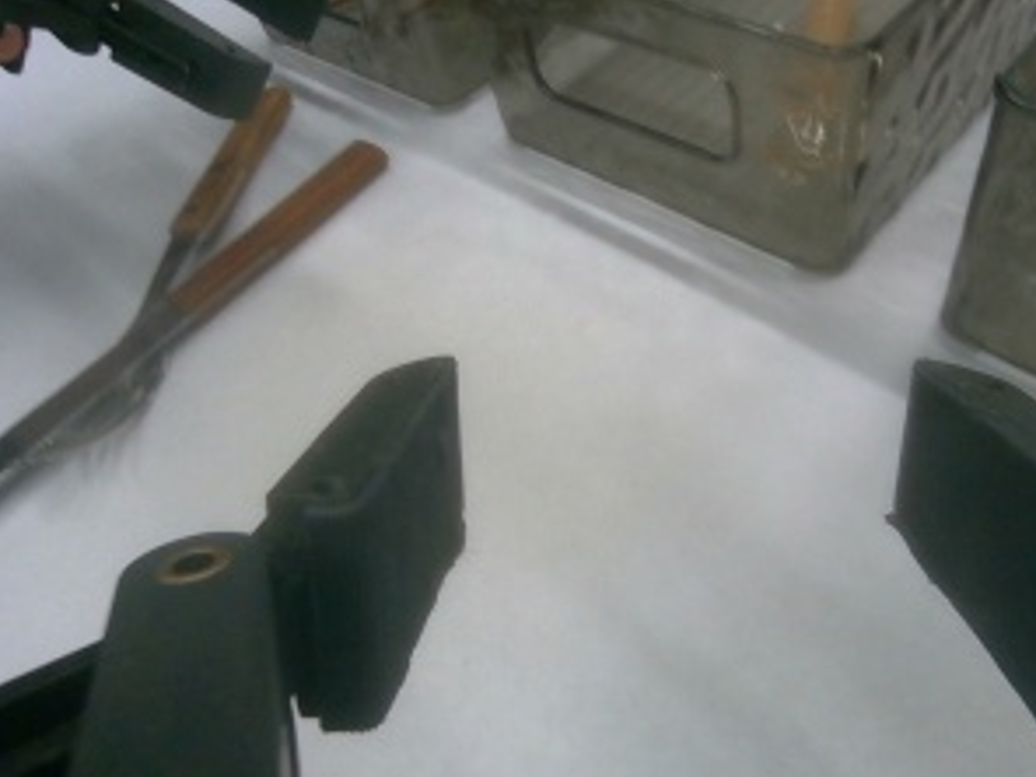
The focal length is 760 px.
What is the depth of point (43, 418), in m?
0.24
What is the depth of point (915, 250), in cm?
23.6
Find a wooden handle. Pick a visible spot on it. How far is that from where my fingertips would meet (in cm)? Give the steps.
Where the fingertips would meet: pixel (671, 401), depth ≈ 11.2 cm
Wooden handle: pixel (358, 166), depth ≈ 29.4 cm
Forward = object depth - fingertip depth = 29.4 - 11.2 = 18.2 cm
Right of the fingertips ≈ -10.7 cm
Down from the fingertips ≈ -8.1 cm
Total distance = √(forward² + right² + down²) = √(18.2² + (-10.7)² + (-8.1)²) = 22.6 cm
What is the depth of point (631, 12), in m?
0.21
